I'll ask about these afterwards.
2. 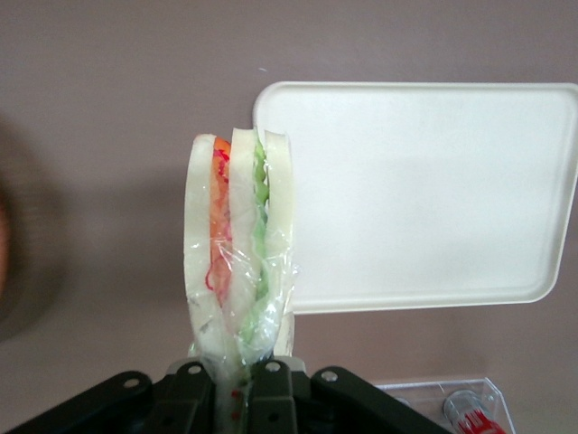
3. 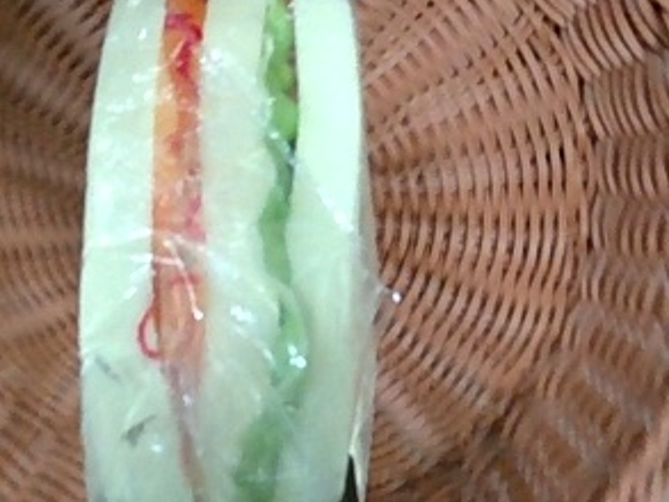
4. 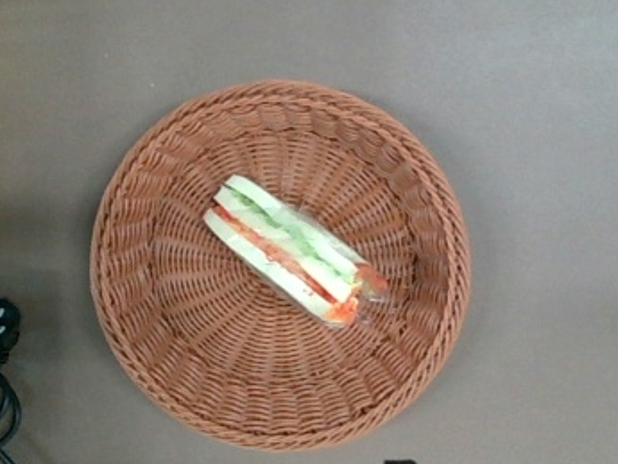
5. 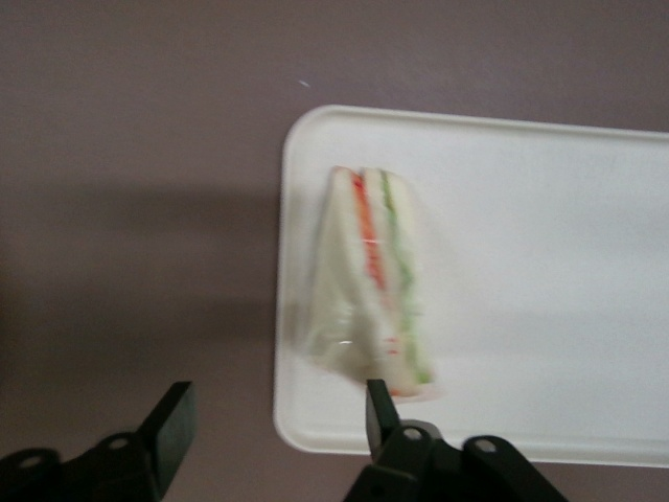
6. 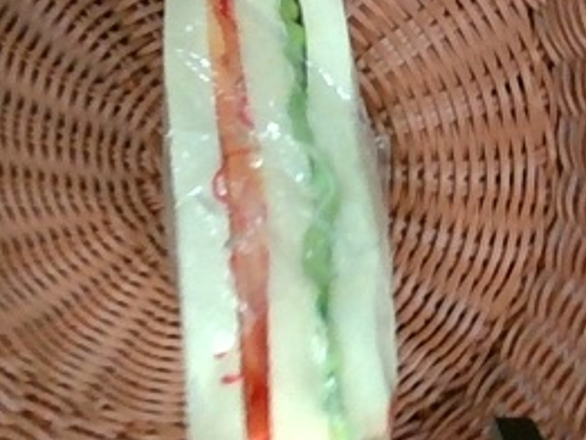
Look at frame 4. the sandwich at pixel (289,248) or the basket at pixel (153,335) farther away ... basket
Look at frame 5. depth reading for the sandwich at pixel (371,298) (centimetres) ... 25.9
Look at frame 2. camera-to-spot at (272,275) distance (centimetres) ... 12.6
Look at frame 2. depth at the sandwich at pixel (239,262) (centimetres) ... 12.5
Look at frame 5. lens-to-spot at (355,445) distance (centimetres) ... 33.5
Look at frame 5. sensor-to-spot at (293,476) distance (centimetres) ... 34.7
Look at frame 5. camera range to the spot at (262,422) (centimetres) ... 33.4
